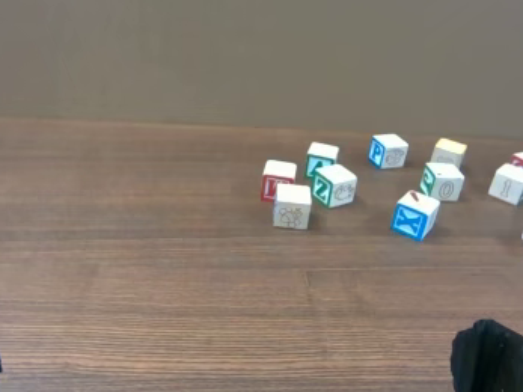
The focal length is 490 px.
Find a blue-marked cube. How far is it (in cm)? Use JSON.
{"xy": [416, 210], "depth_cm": 42.8}
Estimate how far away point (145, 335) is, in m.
0.320
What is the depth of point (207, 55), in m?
0.583
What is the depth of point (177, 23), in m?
0.563
